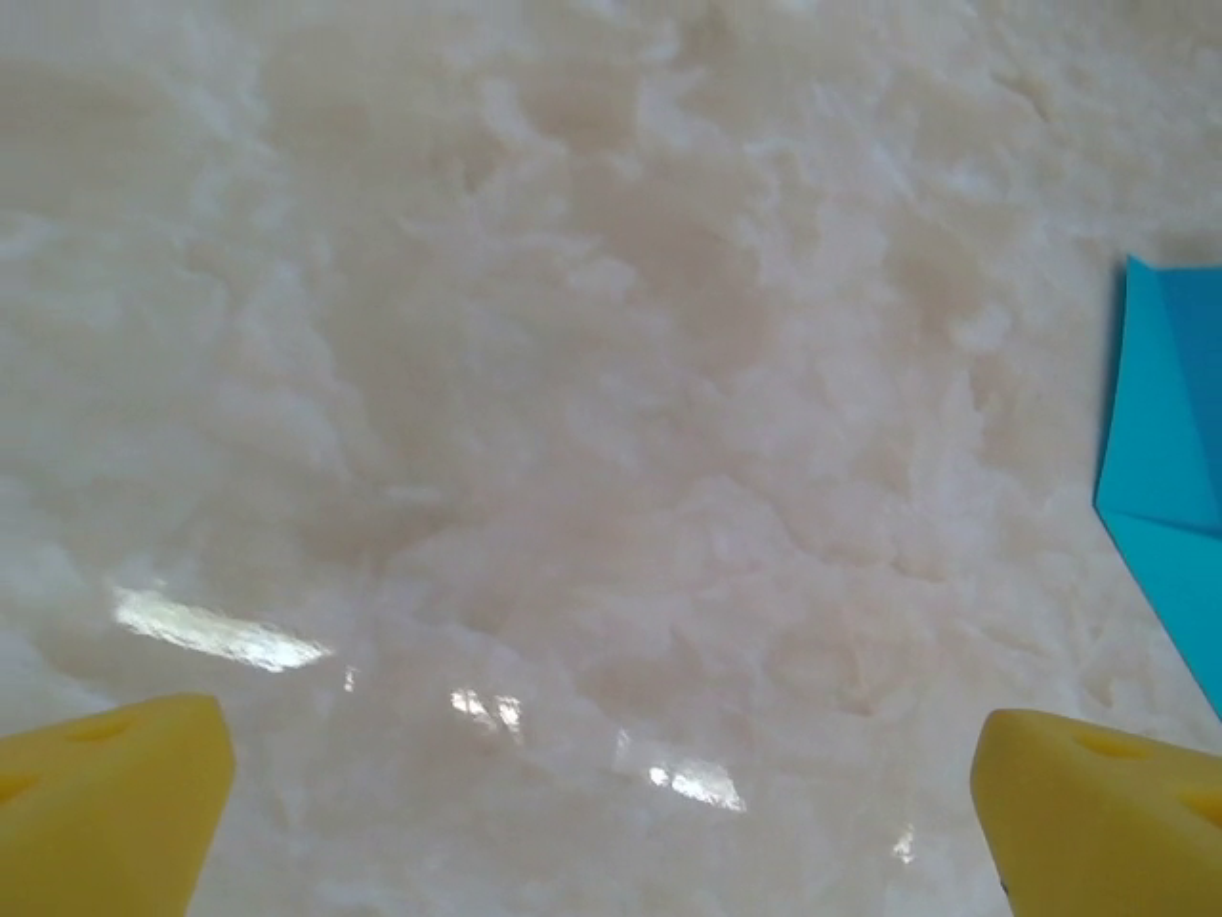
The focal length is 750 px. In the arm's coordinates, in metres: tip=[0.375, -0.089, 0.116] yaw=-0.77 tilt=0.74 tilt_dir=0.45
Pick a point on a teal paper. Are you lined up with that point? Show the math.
Teal paper: pixel (1159, 478)
Going straight down, the gripper lands at: (481, 691)
Error right in the image ~ 0.230 m
Error up in the image ~ 0.067 m
Image right, in the arm's axes = (cos(yaw), sin(yaw)) = (cos(-0.77), sin(-0.77)) = (0.718, -0.696)
Image up, in the arm's axes = (-sin(yaw), cos(yaw)) = (0.696, 0.718)
Move = error right * image right + error up * image up = 0.230 * (0.718, -0.696) + 0.067 * (0.696, 0.718) = (0.212, -0.112) m
Goal = tip + move = (0.375, -0.089) + (0.212, -0.112) = (0.587, -0.201) m
Distance to move = sqrt(0.212**2 + (-0.112)**2) = 0.240 m
Lined up (within 0.02 m)? 0.240 >= 0.02, so no
